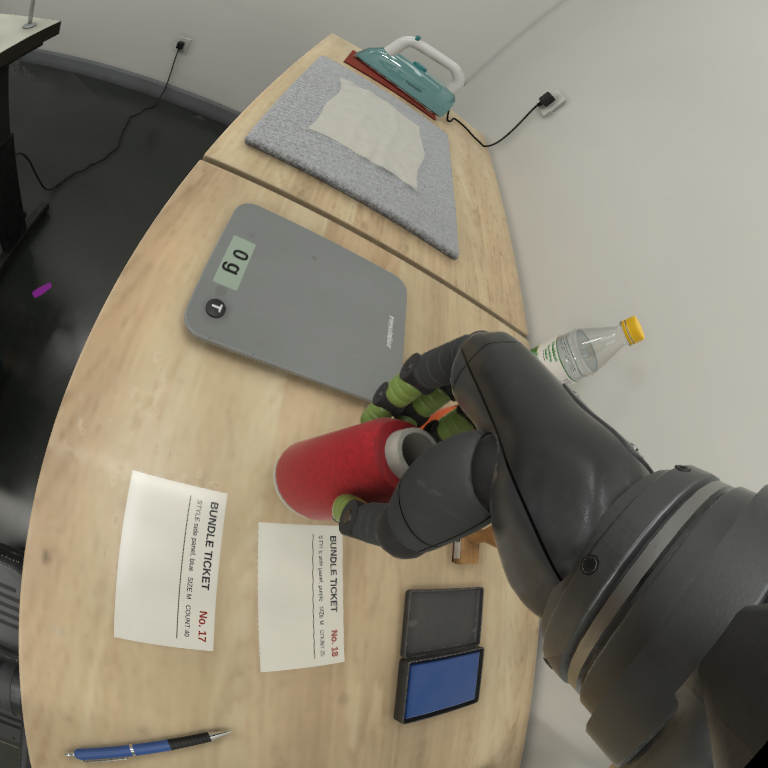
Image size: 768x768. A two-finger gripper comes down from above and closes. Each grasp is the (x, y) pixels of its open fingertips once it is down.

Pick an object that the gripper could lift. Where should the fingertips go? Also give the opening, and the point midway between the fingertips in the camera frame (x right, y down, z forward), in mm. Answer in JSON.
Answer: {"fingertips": [[139, 730], [154, 759]], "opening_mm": 31, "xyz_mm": [-175, 267, 136]}

